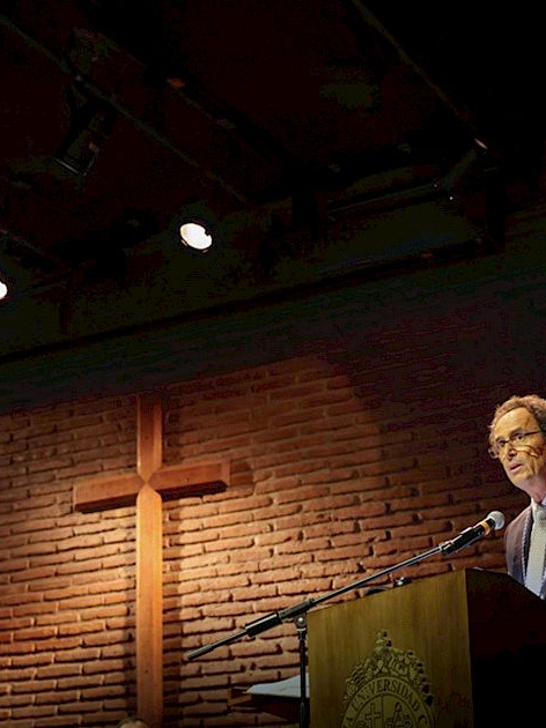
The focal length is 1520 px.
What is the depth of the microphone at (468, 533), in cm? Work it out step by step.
Opposite edges: (441, 554), (504, 514)
True size across the view: about 19.9 cm
Apparent size = sqrt((504 - 441)^2 + (554 - 514)^2) = 75 px
Distance from the camera = focal length * true size / apparent size = 1520 * 19.9 / 75 = 403.3 cm
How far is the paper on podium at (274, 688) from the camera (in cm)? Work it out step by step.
Opposite edges: (245, 692), (300, 680)
True size across the view: about 22.1 cm
Apparent size = sqrt((300 - 245)^2 + (692 - 680)^2) = 56 px
Distance from the camera = focal length * true size / apparent size = 1520 * 22.1 / 56 = 599.9 cm
